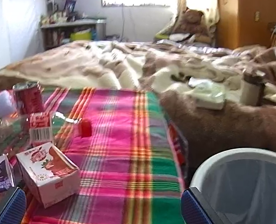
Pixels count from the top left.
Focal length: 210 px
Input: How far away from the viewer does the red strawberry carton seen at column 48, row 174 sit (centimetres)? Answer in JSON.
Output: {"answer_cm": 20.3}
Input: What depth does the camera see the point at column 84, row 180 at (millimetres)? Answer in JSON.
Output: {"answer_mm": 245}
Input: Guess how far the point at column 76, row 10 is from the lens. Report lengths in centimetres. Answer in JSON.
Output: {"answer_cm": 252.1}
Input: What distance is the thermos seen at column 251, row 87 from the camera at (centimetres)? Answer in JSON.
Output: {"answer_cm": 66.1}
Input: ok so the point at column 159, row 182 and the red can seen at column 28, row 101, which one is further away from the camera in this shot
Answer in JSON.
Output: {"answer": "red can seen at column 28, row 101"}
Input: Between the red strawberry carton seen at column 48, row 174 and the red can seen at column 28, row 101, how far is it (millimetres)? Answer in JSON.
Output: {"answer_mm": 167}
